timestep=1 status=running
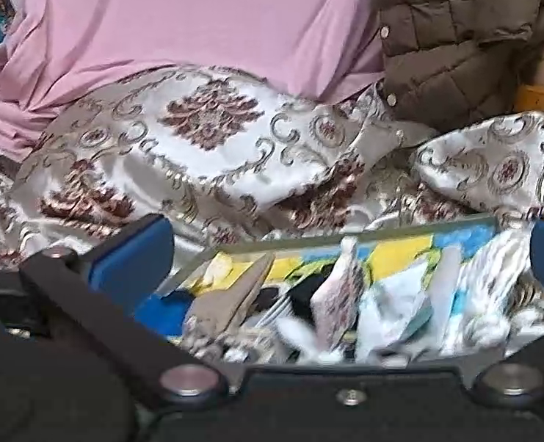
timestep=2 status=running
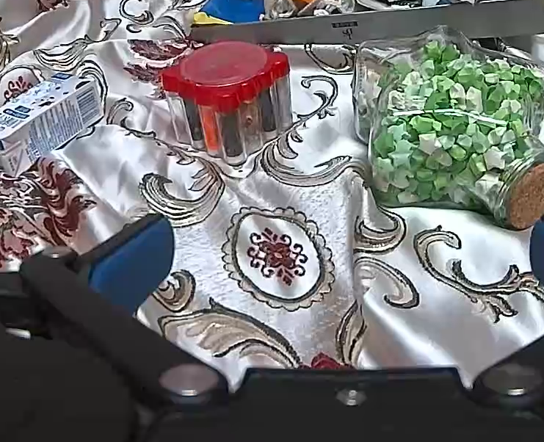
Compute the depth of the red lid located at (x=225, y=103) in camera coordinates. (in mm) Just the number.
400
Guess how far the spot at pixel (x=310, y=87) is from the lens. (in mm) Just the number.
497
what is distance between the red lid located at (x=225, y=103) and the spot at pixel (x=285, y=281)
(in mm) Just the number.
151
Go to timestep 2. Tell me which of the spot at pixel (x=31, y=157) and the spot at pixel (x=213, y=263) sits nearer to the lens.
spot at pixel (x=213, y=263)
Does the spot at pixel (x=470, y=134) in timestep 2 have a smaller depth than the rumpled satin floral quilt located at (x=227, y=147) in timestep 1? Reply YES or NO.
YES
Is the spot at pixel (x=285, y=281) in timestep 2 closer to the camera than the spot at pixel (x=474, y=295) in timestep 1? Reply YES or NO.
YES
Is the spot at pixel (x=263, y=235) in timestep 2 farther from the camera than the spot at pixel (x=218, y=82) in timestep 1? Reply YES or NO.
NO
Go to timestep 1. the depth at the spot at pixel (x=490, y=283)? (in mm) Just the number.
378
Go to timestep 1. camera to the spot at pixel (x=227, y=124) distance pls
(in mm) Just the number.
916
